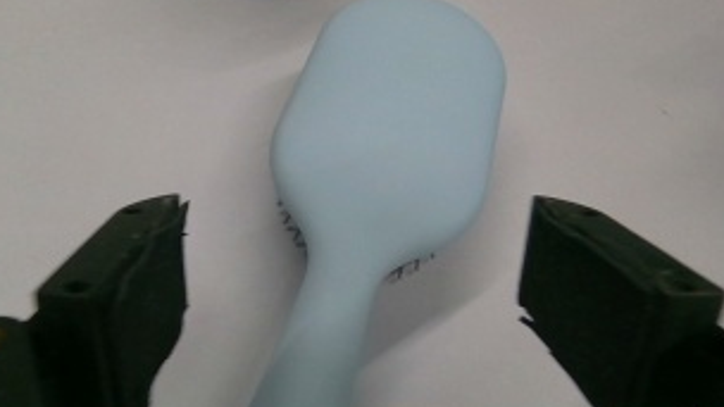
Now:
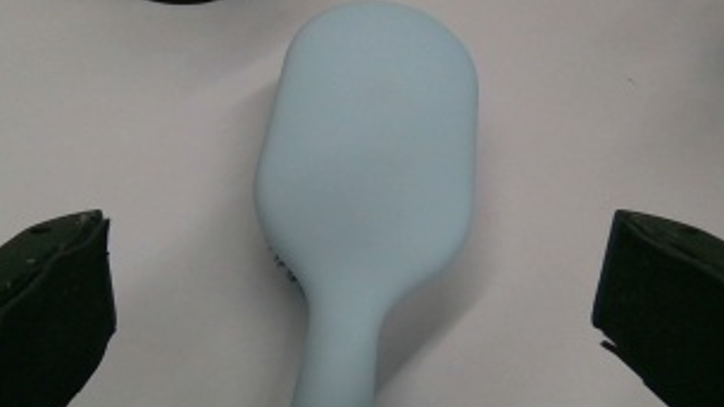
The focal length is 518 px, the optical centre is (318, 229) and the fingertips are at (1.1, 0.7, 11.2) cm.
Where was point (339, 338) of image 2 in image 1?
[336, 287]
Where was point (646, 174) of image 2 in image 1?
[671, 200]
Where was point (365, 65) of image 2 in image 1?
[395, 47]
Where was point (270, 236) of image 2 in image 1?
[281, 190]
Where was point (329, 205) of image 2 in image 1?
[343, 165]
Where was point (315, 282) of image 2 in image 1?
[319, 234]
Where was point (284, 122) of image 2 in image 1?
[307, 86]
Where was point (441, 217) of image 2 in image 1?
[452, 193]
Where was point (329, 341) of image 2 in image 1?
[324, 289]
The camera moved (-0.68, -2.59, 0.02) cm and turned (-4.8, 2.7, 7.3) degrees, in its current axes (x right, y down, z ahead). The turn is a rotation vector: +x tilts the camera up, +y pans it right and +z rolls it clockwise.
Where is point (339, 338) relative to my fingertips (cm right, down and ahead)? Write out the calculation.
Match in image 1: (336, 287)
Lens distortion: small
With the camera's turn undone = (336, 287) rotated by (4.8, -2.7, -7.3) degrees = (316, 242)
Disparity in y = 242 - 338 = -96 px
Pixels from centre = 242 - 229 = 13 px
Depth = (focal length × move down - pixels from centre × move ahead) / disparity = (518 × (-2.59) - 13 × 0.02) / (-96) = (-1341.62 - 0.26) / (-96) = -1341.88 / (-96) = 14.0 cm
Right of the camera = (x - centre x) × depth / focal length = (339 - 318) × 14.0 / 518 = 0.6 cm
Down from the camera = (y - centre y) × depth / focal length = (338 - 229) × 14.0 / 518 = 2.9 cm
From the fingertips = (right, down, depth) - fingertips = (0.6, 2.9, 14.0) - (1.1, 0.7, 11.2) = (-0.5, 2.2, 2.8) cm
Would closing now pinch that exact spot? no
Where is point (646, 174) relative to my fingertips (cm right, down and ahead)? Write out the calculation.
Match in image 1: (671, 200)
Lens distortion: small
With the camera's turn undone = (671, 200) rotated by (4.8, -2.7, -7.3) degrees = (631, 115)
Disparity in y = 115 - 174 = -59 px
Pixels from centre = 115 - 229 = -114 px
Depth = (focal length × move down - pixels from centre × move ahead) / disparity = (518 × (-2.59) - (-114) × 0.02) / (-59) = (-1341.62 - (-2.28)) / (-59) = -1339.34 / (-59) = 22.7 cm
Right of the camera = (x - centre x) × depth / focal length = (646 - 318) × 22.7 / 518 = 14.4 cm
Down from the camera = (y - centre y) × depth / focal length = (174 - 229) × 22.7 / 518 = -2.4 cm
From the fingertips = (right, down, depth) - fingertips = (14.4, -2.4, 22.7) - (1.1, 0.7, 11.2) = (13.3, -3.1, 11.5) cm
Would closing now pinch that exact spot? no
